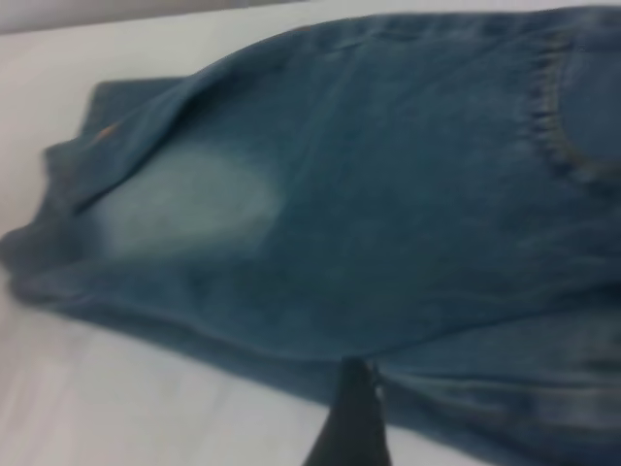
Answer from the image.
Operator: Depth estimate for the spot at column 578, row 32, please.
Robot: roughly 285 mm
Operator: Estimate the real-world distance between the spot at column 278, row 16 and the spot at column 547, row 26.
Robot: roughly 181 mm
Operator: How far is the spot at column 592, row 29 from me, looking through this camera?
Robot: roughly 282 mm
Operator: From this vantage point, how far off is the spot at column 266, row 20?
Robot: roughly 409 mm
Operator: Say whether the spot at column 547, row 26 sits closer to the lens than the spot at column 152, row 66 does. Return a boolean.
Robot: true
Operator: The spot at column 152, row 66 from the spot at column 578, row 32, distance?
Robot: roughly 305 mm
